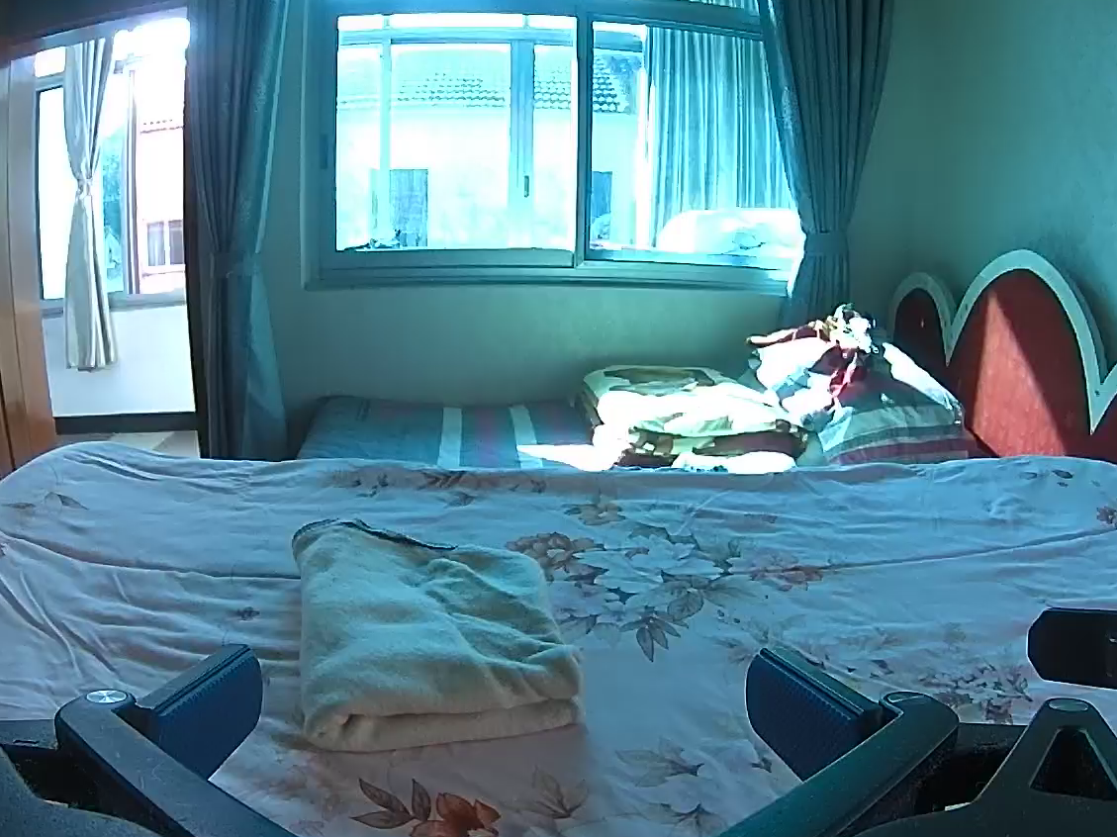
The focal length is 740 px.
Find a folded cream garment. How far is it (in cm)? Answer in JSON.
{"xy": [429, 646], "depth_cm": 53.0}
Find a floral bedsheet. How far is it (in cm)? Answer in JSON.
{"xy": [804, 581], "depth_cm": 72.8}
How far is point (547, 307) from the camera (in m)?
2.36
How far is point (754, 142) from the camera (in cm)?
231.8
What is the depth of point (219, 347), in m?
2.19
